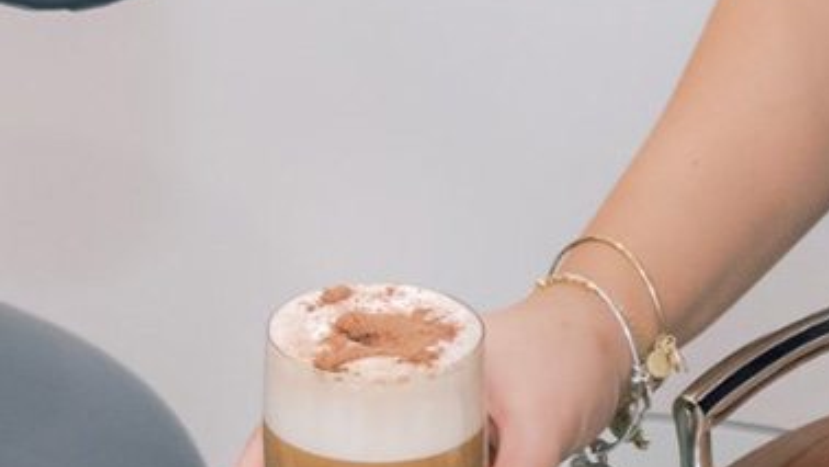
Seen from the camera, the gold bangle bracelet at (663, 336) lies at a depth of 1229 mm.
